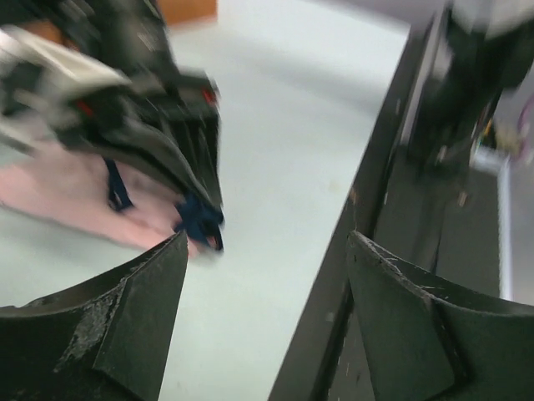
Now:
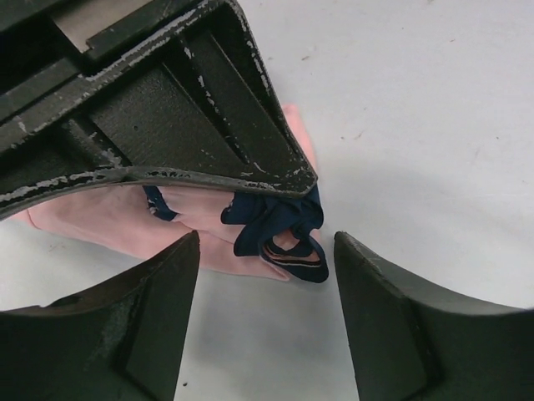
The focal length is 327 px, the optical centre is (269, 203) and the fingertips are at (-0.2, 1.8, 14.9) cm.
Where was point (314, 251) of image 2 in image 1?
[213, 236]
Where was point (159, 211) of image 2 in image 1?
[120, 200]
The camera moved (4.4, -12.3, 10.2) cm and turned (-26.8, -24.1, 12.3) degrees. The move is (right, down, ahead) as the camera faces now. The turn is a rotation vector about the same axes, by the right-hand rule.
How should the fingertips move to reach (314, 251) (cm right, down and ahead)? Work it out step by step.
In image 1: (213, 236)
Lens distortion: small
Without the rotation = (213, 236) rotated by (26.8, 24.1, -12.3) degrees = (346, 71)
Disparity in y = 71 - 251 = -180 px
Pixels from centre = 71 - 203 = -132 px
Depth = (focal length * move down - pixels from centre * move ahead) / disparity = (327 * (-12.3) - (-132) * 10.2) / (-180) = (-4022.1 - (-1346.4)) / (-180) = -2675.7 / (-180) = 14.9 cm
Right of the camera = (x - centre x) * depth / focal length = (314 - 269) * 14.9 / 327 = 2.1 cm
Down from the camera = (y - centre y) * depth / focal length = (251 - 203) * 14.9 / 327 = 2.2 cm
Offset = (right, down, depth) - fingertips = (2.1, 2.2, 14.9) - (-0.2, 1.8, 14.9) = (2.3, 0.4, 0.0) cm
Between the fingers? maybe
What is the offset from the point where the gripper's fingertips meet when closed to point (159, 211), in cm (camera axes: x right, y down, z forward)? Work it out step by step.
In image 1: (120, 200)
Lens distortion: small
Without the rotation = (120, 200) rotated by (26.8, 24.1, -12.3) degrees = (247, 61)
Disparity in y = 61 - 211 = -150 px
Pixels from centre = 61 - 203 = -142 px
Depth = (focal length * move down - pixels from centre * move ahead) / disparity = (327 * (-12.3) - (-142) * 10.2) / (-150) = (-4022.1 - (-1448.4)) / (-150) = -2573.7 / (-150) = 17.2 cm
Right of the camera = (x - centre x) * depth / focal length = (159 - 269) * 17.2 / 327 = -5.8 cm
Down from the camera = (y - centre y) * depth / focal length = (211 - 203) * 17.2 / 327 = 0.4 cm
Offset = (right, down, depth) - fingertips = (-5.8, 0.4, 17.2) - (-0.2, 1.8, 14.9) = (-5.6, -1.4, 2.3) cm
Between the fingers? no
